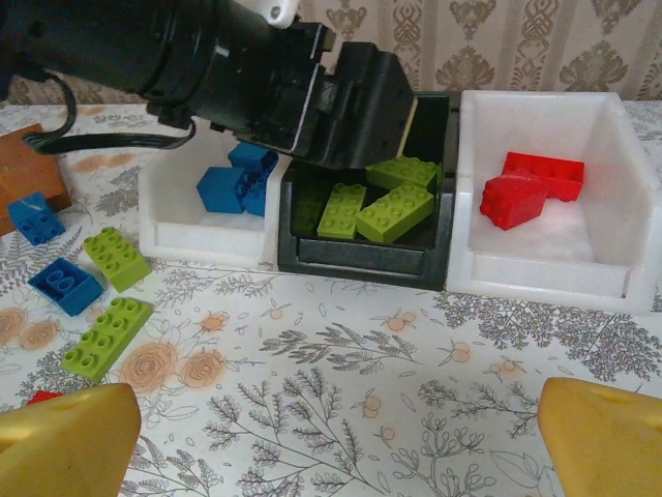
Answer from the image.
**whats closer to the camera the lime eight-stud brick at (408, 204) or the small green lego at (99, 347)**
The closer one is the small green lego.

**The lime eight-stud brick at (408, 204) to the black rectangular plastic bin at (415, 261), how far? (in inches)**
approx 3.1 in

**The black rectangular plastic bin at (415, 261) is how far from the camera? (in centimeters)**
Maybe 27.4 cm.

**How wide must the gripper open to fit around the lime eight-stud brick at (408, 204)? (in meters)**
0.035 m or so.

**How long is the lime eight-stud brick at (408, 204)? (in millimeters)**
About 68 mm.

